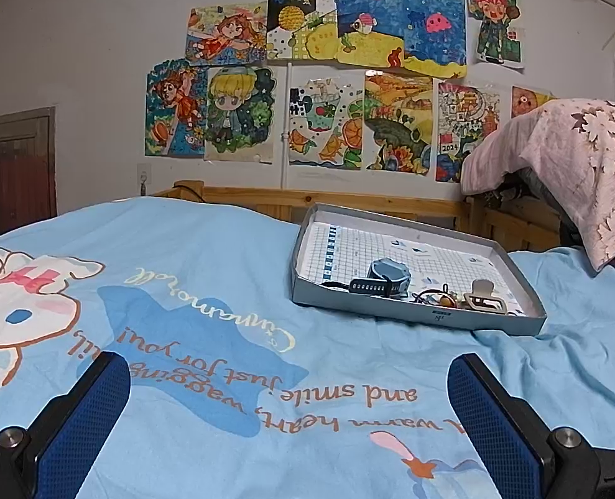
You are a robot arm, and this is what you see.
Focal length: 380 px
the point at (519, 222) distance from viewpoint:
40 inches
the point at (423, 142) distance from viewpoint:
51 inches
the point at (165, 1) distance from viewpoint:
47 inches
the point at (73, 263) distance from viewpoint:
15 inches
